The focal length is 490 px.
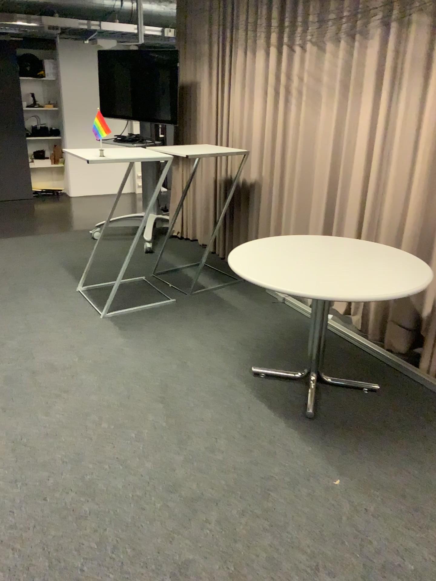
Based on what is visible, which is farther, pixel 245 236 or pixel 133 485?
pixel 245 236

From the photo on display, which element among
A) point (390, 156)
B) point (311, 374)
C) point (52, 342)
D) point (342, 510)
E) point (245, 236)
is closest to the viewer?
point (342, 510)

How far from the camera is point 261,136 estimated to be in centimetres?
390

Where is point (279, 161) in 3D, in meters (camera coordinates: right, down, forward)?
(0.48, -0.95, 3.75)

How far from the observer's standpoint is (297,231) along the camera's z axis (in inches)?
143

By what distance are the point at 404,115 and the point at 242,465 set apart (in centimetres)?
206

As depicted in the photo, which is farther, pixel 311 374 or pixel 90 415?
pixel 311 374

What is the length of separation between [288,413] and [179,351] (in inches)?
33.7

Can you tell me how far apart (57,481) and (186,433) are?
598mm

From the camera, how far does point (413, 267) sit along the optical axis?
2.31m

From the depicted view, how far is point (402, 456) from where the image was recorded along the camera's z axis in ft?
7.10

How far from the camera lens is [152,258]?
4492 mm

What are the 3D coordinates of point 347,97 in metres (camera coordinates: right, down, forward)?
(0.82, -1.17, 3.05)

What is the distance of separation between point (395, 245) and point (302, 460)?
58.1 inches

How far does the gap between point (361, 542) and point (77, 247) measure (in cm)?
394

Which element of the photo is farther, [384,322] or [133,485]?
[384,322]

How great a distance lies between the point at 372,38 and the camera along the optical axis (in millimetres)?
2807

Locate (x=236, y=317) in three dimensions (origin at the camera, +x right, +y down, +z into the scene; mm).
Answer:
(137, 241, 3480)

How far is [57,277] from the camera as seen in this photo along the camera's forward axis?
164 inches

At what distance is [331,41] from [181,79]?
7.22 feet

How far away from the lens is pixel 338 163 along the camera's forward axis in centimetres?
319

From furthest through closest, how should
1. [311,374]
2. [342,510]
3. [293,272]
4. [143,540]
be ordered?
1. [311,374]
2. [293,272]
3. [342,510]
4. [143,540]

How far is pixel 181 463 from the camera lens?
82.0 inches
